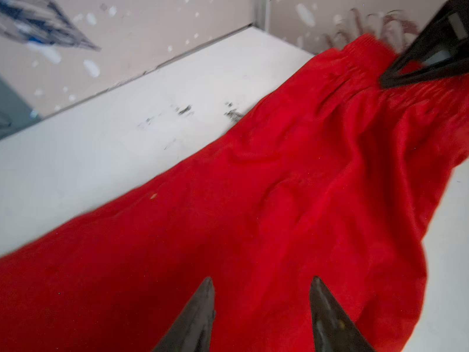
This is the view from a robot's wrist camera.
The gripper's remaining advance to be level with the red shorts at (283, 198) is 14.4 centimetres.
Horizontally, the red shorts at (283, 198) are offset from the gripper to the right.
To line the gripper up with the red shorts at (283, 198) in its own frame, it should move 3.2 centimetres to the right and 5.0 centimetres down.
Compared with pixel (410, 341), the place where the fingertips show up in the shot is higher.
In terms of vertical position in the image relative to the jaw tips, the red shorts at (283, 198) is further up.
